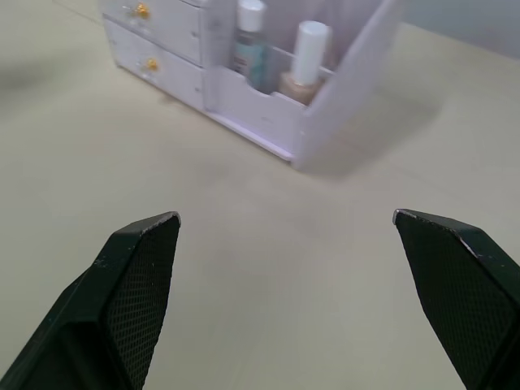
Q: I'm about to grab the white cap at column 313, row 34. How wide is it? Tell me briefly.
A: Looks like 2.2 cm.
Q: Report the point-to-point distance between the white cap at column 313, row 34 and the tall squarish beige-liquid bottle at column 301, row 84. Tell me briefly.
A: ~4.1 cm
